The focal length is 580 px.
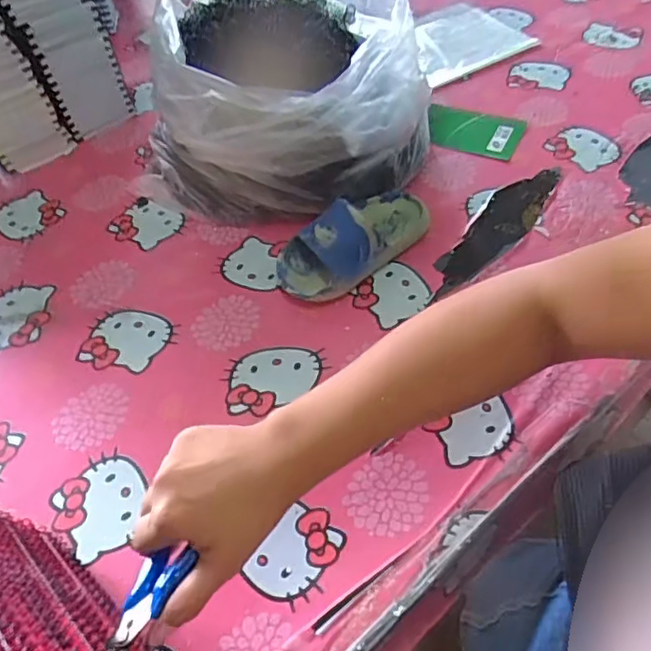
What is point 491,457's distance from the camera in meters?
0.470

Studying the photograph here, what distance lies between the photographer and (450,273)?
585mm

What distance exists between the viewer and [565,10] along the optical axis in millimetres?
866

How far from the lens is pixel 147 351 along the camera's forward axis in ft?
1.885

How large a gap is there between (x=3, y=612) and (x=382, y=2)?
0.691 meters

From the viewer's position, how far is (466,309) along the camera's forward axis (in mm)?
362

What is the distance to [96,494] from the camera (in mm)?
493

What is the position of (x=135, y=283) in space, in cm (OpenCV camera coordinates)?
(-20.3, -4.5, 63.4)

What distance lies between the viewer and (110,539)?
468 millimetres

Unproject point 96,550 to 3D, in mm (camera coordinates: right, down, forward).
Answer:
(-177, 174, 464)

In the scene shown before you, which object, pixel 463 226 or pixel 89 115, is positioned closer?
pixel 463 226

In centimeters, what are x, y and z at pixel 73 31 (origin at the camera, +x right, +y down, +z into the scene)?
(-31.2, -36.5, 72.6)

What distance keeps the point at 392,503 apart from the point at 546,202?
1.237 ft

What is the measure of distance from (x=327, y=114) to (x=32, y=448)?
403mm

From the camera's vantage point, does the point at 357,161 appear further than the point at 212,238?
No

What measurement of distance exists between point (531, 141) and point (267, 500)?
0.560 meters

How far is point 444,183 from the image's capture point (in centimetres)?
67.5

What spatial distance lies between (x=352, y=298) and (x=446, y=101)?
0.365 metres

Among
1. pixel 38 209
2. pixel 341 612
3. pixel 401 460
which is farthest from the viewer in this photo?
pixel 38 209

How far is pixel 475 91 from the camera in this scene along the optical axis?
2.555 feet

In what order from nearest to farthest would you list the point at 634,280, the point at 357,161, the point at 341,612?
the point at 634,280 → the point at 341,612 → the point at 357,161

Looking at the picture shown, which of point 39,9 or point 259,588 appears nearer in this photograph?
point 259,588

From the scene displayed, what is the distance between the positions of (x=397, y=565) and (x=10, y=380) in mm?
399
